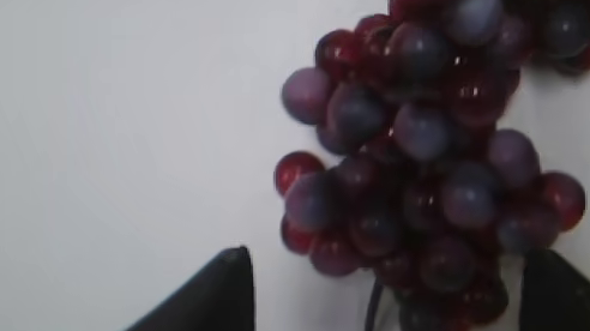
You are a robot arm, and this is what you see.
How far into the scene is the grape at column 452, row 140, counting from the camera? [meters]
about 0.173 metres
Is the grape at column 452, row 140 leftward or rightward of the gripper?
right
